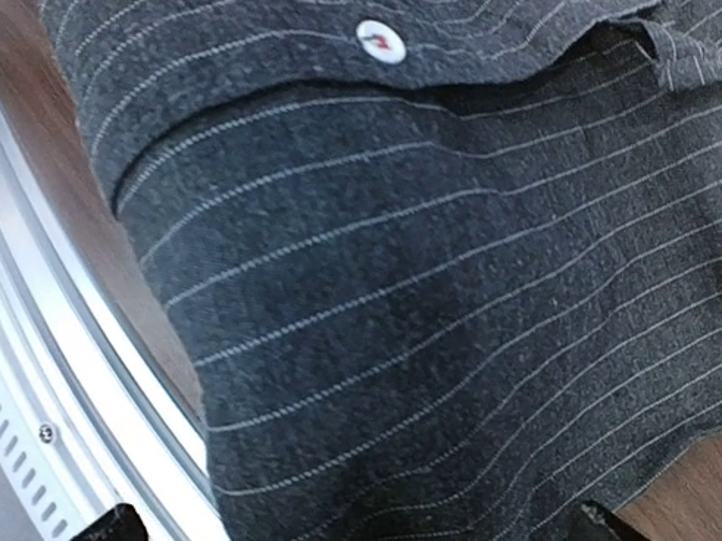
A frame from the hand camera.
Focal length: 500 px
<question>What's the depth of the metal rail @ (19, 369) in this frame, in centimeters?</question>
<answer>22.5cm.</answer>
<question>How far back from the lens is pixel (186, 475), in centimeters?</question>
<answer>19.5cm.</answer>
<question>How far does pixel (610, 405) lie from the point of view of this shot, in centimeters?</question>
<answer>13.9cm.</answer>
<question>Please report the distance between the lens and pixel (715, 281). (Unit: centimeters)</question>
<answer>14.7cm.</answer>
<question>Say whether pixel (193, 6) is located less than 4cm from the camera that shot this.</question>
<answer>No.</answer>
